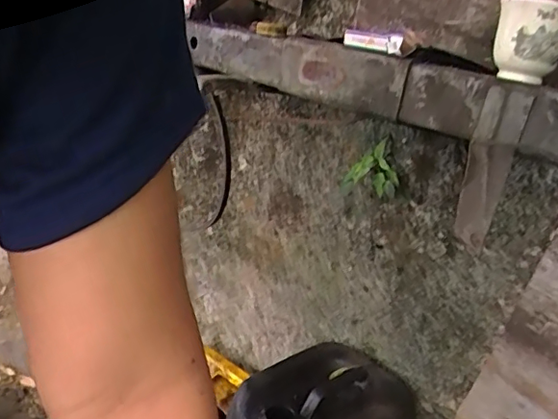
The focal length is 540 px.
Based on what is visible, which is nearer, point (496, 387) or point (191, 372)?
point (191, 372)

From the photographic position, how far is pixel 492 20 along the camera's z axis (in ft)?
2.116

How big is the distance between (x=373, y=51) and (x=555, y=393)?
511mm

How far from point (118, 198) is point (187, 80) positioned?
7.5 centimetres

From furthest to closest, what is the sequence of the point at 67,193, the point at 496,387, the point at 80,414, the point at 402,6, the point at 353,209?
the point at 353,209 → the point at 496,387 → the point at 402,6 → the point at 80,414 → the point at 67,193

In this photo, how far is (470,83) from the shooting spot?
57.8 centimetres

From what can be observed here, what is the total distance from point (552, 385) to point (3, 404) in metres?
1.380

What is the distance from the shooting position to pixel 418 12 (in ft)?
2.334

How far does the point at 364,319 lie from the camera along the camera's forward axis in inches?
38.39

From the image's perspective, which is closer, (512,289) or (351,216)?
(512,289)

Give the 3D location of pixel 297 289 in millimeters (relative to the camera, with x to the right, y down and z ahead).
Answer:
(37, 157, 1062)

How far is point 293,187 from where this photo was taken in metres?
0.984

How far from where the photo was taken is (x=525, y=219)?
0.705 metres

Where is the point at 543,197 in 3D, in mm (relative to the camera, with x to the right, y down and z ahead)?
(337, -15, 696)

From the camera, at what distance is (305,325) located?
1.083 m

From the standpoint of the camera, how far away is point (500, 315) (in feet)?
2.524

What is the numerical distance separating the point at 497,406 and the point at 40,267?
756mm

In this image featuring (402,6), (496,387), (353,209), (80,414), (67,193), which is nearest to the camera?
(67,193)

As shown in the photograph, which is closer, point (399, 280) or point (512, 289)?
point (512, 289)

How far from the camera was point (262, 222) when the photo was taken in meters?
1.064

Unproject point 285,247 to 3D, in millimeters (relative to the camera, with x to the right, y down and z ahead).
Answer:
(12, 73, 1043)

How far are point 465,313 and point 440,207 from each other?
0.177 meters

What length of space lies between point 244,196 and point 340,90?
1.456 feet
